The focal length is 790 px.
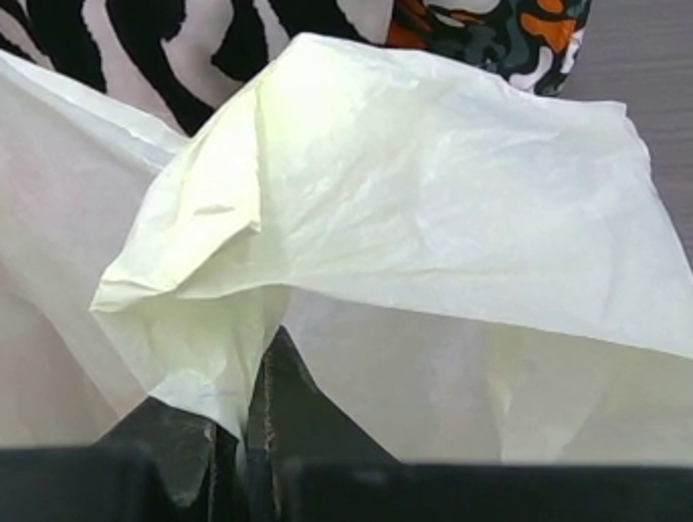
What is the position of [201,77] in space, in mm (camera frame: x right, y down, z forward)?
(-97, -122, 519)

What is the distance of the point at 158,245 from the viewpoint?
97 millimetres

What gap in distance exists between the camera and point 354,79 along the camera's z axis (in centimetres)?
11.2

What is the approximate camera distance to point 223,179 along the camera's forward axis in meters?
0.100

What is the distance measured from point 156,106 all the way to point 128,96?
22mm

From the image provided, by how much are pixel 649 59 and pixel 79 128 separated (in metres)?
0.545

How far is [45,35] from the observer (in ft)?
1.797

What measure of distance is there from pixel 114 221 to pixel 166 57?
302 millimetres

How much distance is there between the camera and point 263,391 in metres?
0.104

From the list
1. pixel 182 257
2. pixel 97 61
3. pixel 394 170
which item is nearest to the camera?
pixel 182 257

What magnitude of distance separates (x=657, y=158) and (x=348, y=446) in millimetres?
573

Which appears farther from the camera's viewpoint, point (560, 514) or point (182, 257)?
point (182, 257)

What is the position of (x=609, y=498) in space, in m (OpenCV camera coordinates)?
(0.011, 0.010, 0.036)

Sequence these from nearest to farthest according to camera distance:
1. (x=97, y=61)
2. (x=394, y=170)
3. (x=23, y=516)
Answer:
(x=23, y=516) < (x=394, y=170) < (x=97, y=61)

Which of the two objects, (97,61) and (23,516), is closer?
(23,516)

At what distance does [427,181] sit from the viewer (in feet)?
0.389

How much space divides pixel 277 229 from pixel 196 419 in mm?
26

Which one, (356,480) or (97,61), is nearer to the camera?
(356,480)

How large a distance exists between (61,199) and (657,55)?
556 millimetres

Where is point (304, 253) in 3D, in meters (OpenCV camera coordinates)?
(-0.006, -0.001, 0.105)

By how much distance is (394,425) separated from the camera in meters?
0.171

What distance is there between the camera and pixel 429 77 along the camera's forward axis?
12.0 centimetres

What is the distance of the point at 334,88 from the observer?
0.361ft
